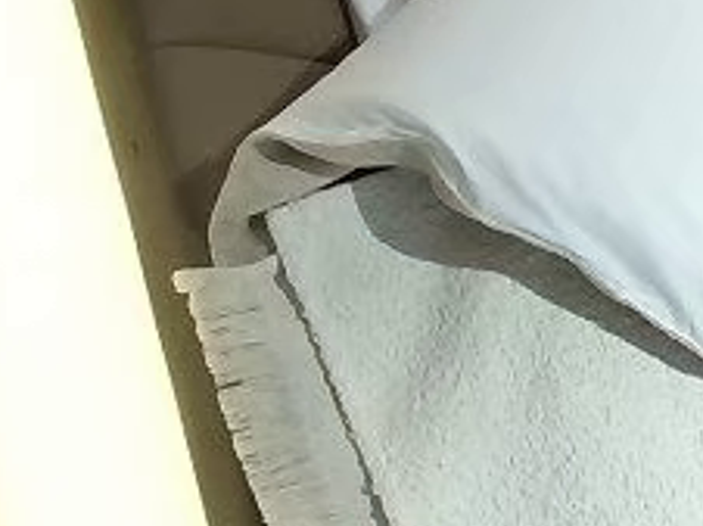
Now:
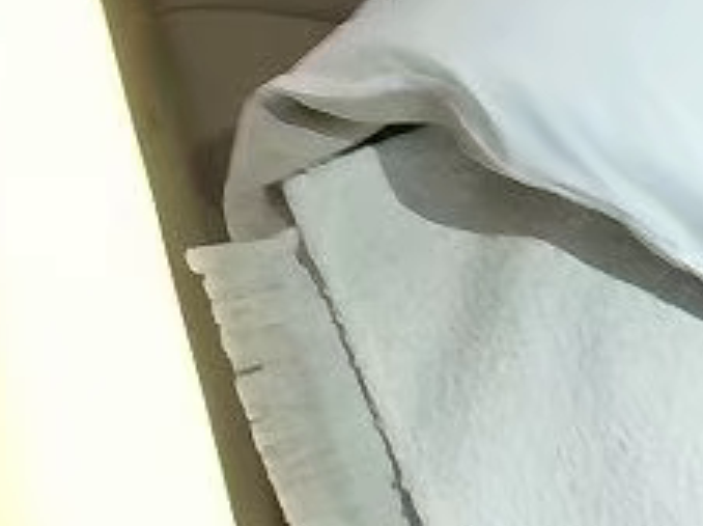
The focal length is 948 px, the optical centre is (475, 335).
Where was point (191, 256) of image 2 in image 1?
[176, 278]
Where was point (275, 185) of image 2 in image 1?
[258, 215]
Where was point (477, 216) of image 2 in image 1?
[442, 249]
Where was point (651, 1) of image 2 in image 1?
[603, 67]
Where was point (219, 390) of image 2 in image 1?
[196, 402]
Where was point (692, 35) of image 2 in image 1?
[637, 99]
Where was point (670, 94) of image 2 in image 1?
[618, 152]
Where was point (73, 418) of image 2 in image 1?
[43, 421]
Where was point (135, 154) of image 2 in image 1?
[119, 177]
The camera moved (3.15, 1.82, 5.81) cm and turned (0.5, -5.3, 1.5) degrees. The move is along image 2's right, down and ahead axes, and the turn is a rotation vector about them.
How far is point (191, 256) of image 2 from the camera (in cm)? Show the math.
Match in image 1: (176, 278)
Lens distortion: small
Without the rotation = (176, 278) rotated by (-0.5, 5.3, -1.5) degrees = (269, 294)
Disparity in x = 269 − 191 = 78 px
Pixels from centre = 269 − 475 = -206 px
Depth = (focal length × move right − pixels from centre × move ahead) ÷ disparity = (948 × 3.15 − (-206) × 5.81) ÷ 78 = (2986.2 − (-1196.86)) ÷ 78 = 4183.06 ÷ 78 = 53.6 cm
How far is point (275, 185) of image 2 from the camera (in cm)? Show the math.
Match in image 1: (258, 215)
Lens distortion: small
Without the rotation = (258, 215) rotated by (-0.5, 5.3, -1.5) degrees = (346, 230)
Disparity in x = 346 − 275 = 71 px
Pixels from centre = 346 − 475 = -129 px
Depth = (focal length × move right − pixels from centre × move ahead) ÷ disparity = (948 × 3.15 − (-129) × 5.81) ÷ 71 = (2986.2 − (-749.49)) ÷ 71 = 3735.69 ÷ 71 = 52.6 cm
